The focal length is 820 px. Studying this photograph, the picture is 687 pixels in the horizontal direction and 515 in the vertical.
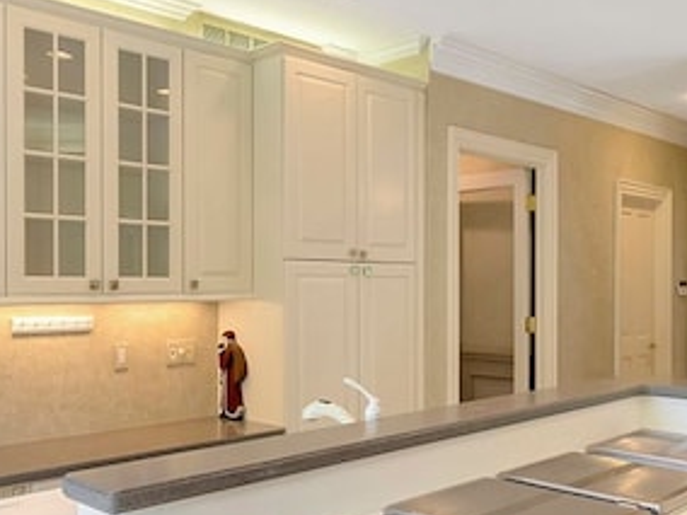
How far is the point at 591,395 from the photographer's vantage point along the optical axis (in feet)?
7.41

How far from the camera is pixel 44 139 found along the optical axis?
3.29 m

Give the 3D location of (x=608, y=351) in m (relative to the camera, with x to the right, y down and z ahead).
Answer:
(1.75, 0.62, 5.20)

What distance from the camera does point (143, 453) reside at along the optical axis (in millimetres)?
3102

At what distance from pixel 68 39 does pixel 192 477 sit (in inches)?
92.7

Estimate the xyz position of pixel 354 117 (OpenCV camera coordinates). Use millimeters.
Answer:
(75, -634, 3957)

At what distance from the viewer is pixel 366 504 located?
65.7 inches

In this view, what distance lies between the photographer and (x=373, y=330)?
396 cm

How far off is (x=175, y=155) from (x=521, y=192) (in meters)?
2.21

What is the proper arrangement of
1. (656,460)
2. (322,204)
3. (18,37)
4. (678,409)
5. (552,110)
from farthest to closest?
(552,110)
(322,204)
(18,37)
(678,409)
(656,460)

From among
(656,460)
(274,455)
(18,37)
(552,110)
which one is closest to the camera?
(274,455)

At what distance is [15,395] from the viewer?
3379mm

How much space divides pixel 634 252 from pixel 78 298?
12.7ft

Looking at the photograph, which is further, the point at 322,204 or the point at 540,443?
the point at 322,204

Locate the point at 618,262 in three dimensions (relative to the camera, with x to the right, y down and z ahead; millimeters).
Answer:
(1822, 25, 5269)

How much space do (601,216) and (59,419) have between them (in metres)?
3.39

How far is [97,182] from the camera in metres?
3.37

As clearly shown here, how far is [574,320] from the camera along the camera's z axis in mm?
4972

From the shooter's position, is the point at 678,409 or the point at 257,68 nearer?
the point at 678,409

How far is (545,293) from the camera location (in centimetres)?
484

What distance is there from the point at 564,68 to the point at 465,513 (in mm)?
3636

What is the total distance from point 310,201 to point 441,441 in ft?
6.79

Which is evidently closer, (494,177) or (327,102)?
(327,102)
